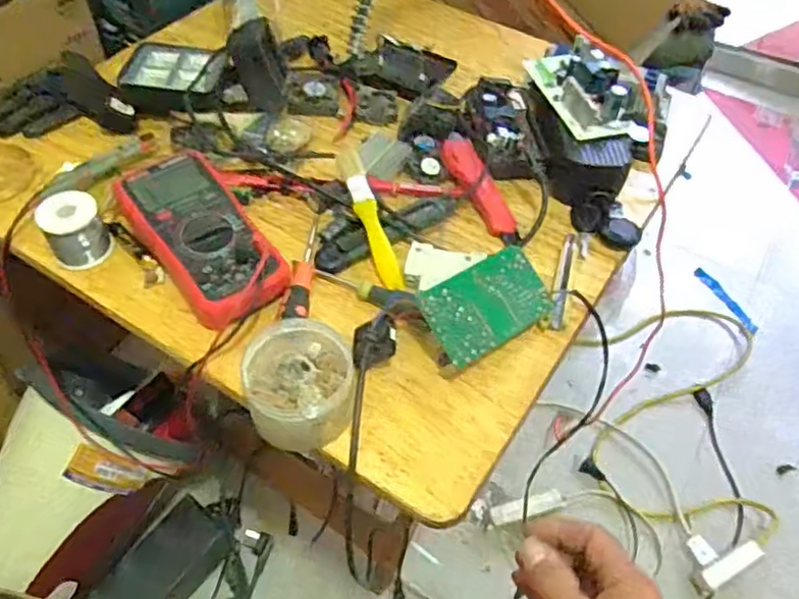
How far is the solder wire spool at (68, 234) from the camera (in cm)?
62.2
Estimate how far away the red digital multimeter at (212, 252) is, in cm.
61.0
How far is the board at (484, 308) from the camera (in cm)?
58.6
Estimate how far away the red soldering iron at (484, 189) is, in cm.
69.5
